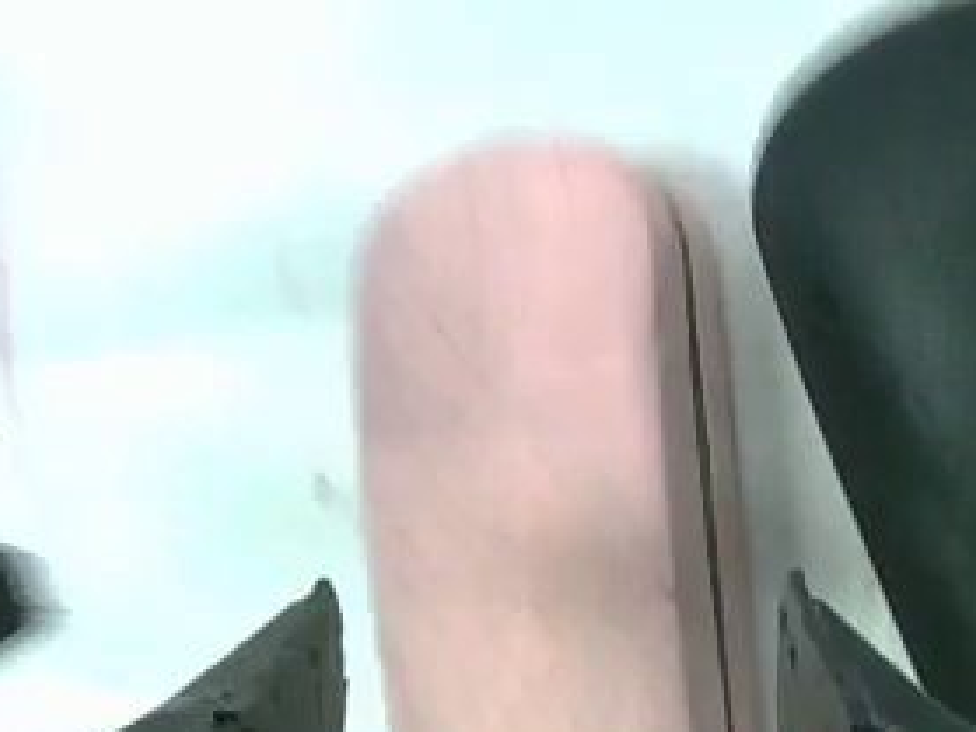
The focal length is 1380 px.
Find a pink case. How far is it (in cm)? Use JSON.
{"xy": [540, 313], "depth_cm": 21.7}
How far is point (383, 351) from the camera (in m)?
0.236
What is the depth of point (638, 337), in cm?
20.9
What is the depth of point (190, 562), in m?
0.311
